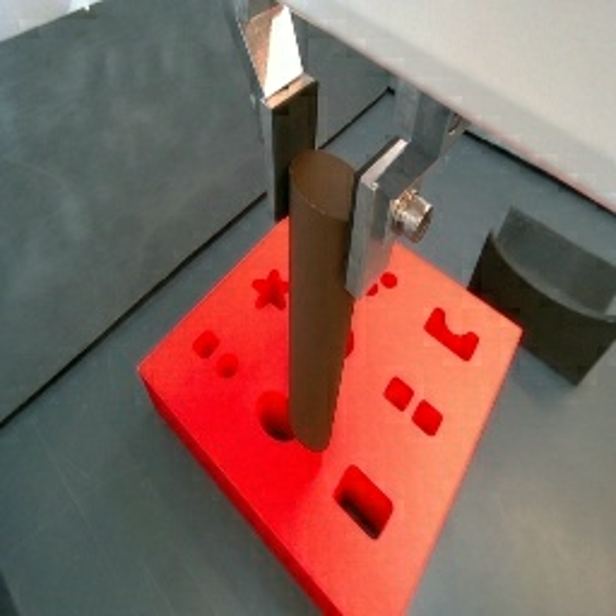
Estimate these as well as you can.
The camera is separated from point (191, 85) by 42 centimeters.
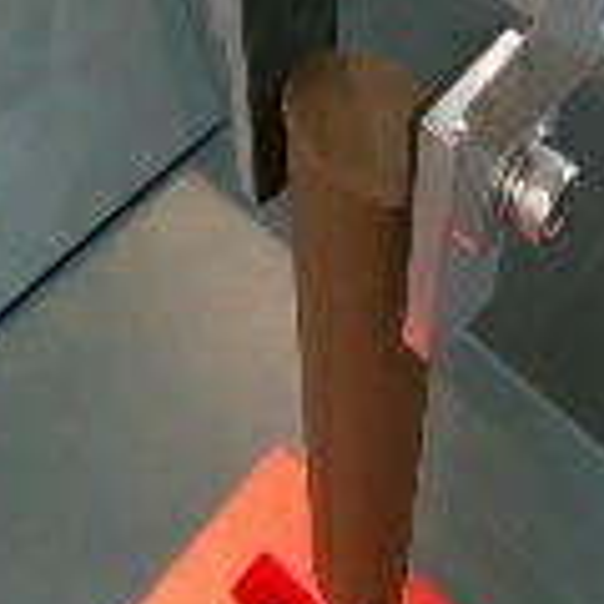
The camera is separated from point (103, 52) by 57 centimeters.
